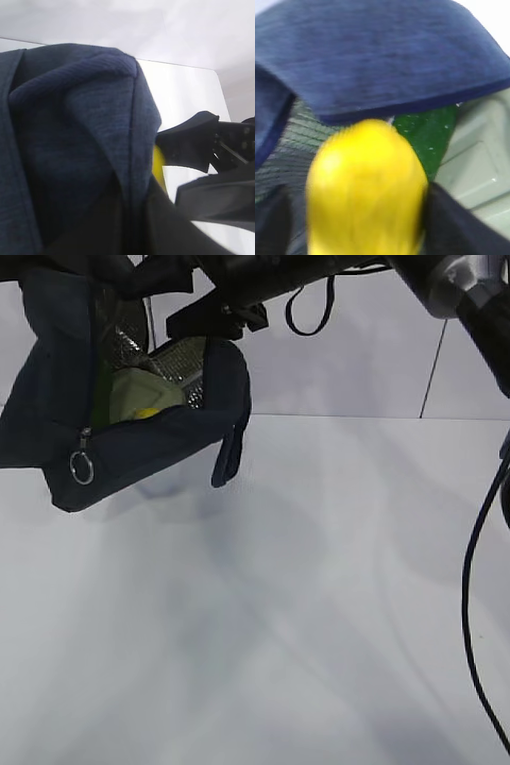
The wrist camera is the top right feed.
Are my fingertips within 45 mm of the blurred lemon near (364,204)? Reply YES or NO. YES
